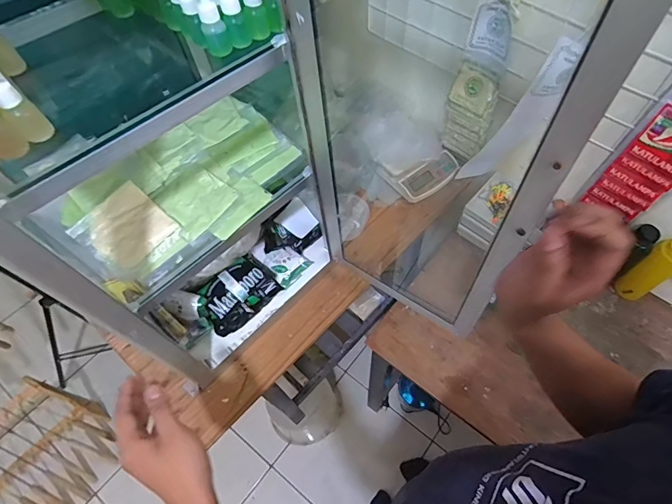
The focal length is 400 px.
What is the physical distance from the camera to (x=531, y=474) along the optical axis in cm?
29.5

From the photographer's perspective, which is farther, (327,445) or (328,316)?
(327,445)

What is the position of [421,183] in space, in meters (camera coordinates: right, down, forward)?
(0.201, -0.160, 0.904)

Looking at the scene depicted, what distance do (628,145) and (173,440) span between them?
787 millimetres

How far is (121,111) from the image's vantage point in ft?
2.260

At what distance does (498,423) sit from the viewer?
72.9 cm

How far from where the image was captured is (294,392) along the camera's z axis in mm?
1120

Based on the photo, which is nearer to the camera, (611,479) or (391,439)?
(611,479)

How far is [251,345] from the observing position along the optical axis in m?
0.725

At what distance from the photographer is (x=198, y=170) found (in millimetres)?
585

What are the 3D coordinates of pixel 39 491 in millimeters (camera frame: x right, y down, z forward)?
(-879, 719, 1294)

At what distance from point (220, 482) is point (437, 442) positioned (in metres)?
0.724

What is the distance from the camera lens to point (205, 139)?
60.8 cm

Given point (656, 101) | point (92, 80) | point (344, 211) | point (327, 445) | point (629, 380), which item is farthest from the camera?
point (327, 445)

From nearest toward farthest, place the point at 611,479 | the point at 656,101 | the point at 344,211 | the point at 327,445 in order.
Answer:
the point at 611,479 → the point at 656,101 → the point at 344,211 → the point at 327,445

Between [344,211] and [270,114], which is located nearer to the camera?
[270,114]

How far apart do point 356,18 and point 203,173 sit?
1.695 feet

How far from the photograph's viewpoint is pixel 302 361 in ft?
3.856

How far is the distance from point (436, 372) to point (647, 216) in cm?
50.0

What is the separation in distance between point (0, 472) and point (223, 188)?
4.206ft

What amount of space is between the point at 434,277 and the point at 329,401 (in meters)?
0.715

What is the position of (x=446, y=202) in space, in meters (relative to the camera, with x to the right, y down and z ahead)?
(0.255, -0.113, 0.888)

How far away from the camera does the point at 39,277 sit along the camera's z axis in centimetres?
35.7
